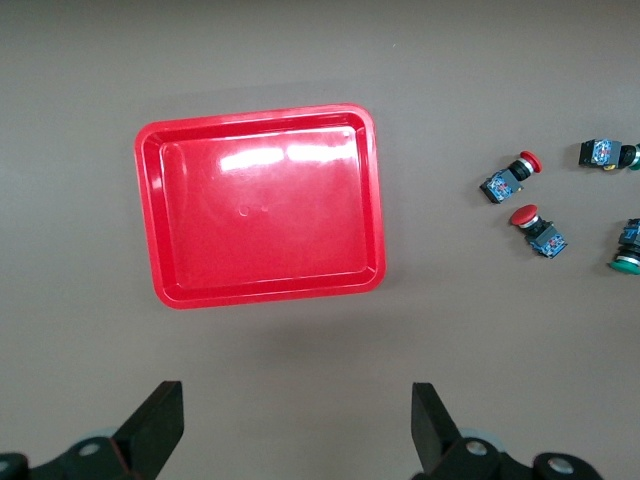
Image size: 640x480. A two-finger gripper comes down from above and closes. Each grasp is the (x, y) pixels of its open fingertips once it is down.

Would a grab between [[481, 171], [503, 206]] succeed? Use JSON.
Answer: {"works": true}

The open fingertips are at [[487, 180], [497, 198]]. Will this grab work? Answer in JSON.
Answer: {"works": false, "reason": "too_narrow"}

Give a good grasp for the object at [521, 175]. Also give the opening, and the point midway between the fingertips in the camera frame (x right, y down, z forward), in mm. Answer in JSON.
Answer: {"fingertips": [[496, 163], [520, 195]], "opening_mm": 60, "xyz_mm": [268, -94, 559]}

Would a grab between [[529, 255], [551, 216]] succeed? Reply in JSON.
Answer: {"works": true}

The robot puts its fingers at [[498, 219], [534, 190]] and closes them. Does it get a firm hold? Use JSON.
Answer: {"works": false, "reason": "misses"}

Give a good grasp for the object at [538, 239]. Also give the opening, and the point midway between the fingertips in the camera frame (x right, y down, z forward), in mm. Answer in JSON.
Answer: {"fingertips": [[519, 244], [552, 217]], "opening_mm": 62, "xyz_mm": [314, -20, 568]}

